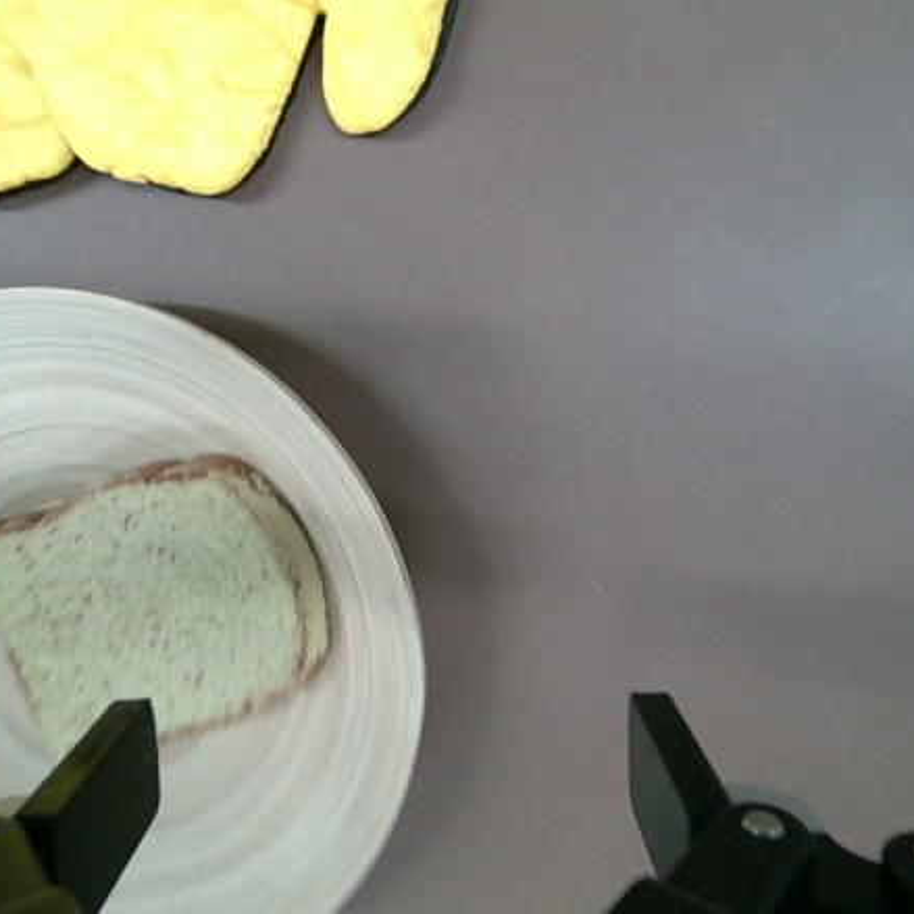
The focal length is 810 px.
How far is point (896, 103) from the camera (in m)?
0.298
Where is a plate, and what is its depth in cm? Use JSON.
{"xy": [340, 540], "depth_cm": 30.2}
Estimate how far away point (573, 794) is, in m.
0.345
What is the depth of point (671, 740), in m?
0.128
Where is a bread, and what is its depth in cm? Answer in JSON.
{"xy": [163, 592], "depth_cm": 31.1}
